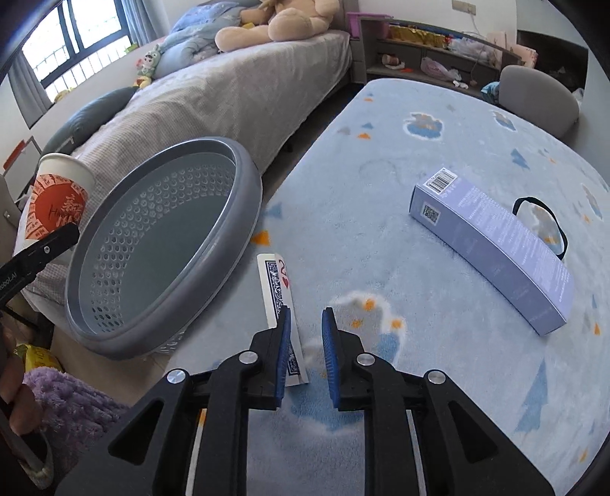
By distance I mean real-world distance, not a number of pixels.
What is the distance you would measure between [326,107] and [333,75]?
269 mm

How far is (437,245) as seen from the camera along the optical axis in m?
0.152

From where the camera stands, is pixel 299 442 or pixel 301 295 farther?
pixel 301 295

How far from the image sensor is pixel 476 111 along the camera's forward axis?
0.905ft

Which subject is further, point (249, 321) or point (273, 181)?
point (273, 181)

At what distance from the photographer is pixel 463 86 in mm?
710

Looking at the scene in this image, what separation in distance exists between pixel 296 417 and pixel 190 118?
618mm

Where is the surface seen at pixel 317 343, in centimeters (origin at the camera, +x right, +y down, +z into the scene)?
(0.7, 5.1, 12.9)

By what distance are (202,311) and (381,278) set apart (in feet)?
0.404

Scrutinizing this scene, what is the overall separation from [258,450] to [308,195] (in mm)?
192

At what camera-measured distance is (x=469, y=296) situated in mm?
127

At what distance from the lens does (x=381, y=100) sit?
0.298 m

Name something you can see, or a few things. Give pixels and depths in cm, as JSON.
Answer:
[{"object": "flat playing card", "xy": [276, 284], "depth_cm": 14.8}, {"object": "fleecy blue blanket", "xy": [381, 160], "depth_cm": 21.0}, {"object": "basket", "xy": [244, 214], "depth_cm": 15.9}]

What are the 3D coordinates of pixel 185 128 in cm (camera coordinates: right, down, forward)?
(-29.4, -31.2, 45.9)

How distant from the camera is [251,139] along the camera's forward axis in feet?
2.221

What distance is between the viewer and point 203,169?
0.273 metres

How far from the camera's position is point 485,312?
119mm

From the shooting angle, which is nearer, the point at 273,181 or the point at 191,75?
the point at 191,75
